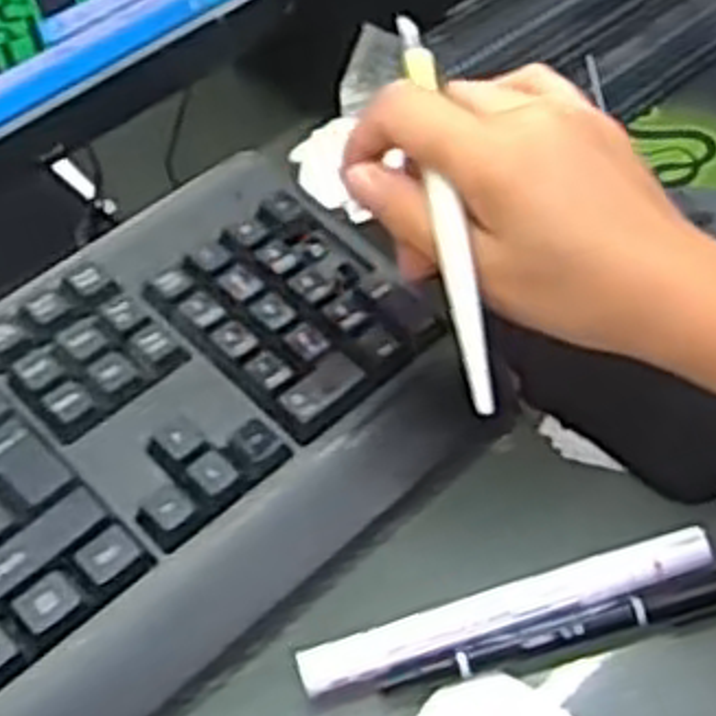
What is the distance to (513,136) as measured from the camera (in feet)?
1.351

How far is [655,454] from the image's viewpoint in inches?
19.16

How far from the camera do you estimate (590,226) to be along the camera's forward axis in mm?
413

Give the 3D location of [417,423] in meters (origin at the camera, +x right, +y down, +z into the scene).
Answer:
(0.023, 0.024, 0.498)

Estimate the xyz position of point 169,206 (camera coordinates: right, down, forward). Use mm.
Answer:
(-77, -63, 545)

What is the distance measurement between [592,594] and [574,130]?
15.5 cm

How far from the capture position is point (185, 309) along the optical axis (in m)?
0.509

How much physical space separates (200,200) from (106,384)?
97 millimetres

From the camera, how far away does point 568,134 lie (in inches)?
16.69

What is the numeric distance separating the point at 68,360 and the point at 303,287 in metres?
0.092

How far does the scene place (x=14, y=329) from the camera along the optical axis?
50.3cm

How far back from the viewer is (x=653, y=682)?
0.428m

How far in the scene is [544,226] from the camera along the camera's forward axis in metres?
0.413

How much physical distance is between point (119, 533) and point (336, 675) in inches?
3.43

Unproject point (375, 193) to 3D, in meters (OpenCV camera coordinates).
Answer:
(0.006, -0.055, 0.436)

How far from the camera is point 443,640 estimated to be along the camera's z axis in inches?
17.34
